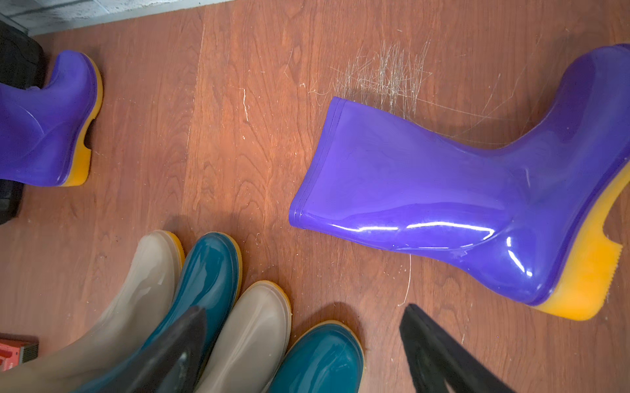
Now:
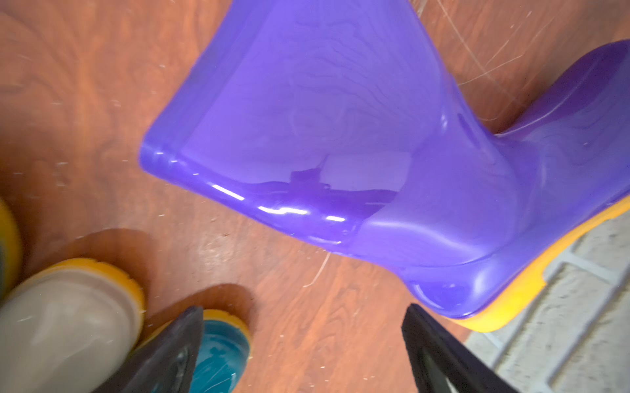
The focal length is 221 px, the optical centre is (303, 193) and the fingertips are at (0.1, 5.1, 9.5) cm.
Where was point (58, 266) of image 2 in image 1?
[255, 283]
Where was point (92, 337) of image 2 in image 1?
[269, 323]
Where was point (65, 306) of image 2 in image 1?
[258, 303]
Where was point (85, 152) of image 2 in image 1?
[266, 226]
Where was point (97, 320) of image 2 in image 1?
[271, 313]
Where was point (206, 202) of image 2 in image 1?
[318, 243]
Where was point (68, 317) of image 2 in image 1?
[259, 310]
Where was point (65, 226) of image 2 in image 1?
[257, 265]
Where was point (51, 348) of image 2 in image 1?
[251, 329]
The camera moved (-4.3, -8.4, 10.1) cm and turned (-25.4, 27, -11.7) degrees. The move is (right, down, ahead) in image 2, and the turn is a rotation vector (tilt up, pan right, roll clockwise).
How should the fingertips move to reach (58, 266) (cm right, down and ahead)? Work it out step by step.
In image 1: (255, 283)
Lens distortion: small
Without the rotation = (255, 283) rotated by (25.4, -27, 11.7) degrees = (119, 163)
Disparity in y = 163 - 266 = -103 px
Pixels from centre = 163 - 193 = -30 px
Depth = (focal length * move down - pixels from centre * move ahead) / disparity = (221 * (-8.4) - (-30) * 10.1) / (-103) = (-1856.4 - (-303)) / (-103) = -1553.4 / (-103) = 15.1 cm
Right of the camera ~ -16.8 cm
Down from the camera ~ 4.7 cm
Offset = (right, down, depth) - fingertips = (-16.8, 4.7, 15.1) - (0.1, 5.1, 9.5) = (-16.9, -0.4, 5.6) cm
Between the fingers? no
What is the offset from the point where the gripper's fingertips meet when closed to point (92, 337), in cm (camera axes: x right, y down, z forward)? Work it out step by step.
In image 1: (269, 323)
Lens distortion: small
Without the rotation = (269, 323) rotated by (25.4, -27, 11.7) degrees = (139, 205)
Disparity in y = 205 - 337 = -132 px
Pixels from centre = 205 - 193 = 12 px
Depth = (focal length * move down - pixels from centre * move ahead) / disparity = (221 * (-8.4) - 12 * 10.1) / (-132) = (-1856.4 - 121.2) / (-132) = -1977.6 / (-132) = 15.0 cm
Right of the camera ~ -14.4 cm
Down from the camera ~ 9.2 cm
Offset = (right, down, depth) - fingertips = (-14.4, 9.2, 15.0) - (0.1, 5.1, 9.5) = (-14.5, 4.1, 5.5) cm
Between the fingers? no
